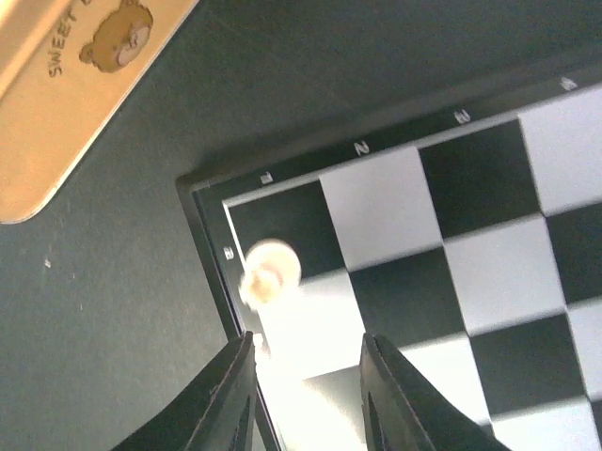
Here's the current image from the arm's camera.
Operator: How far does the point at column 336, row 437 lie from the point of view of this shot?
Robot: 128 millimetres
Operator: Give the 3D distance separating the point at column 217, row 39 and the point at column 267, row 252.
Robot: 78 millimetres
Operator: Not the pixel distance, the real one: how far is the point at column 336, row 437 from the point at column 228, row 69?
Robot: 136 millimetres
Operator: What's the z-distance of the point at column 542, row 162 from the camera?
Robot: 111 millimetres
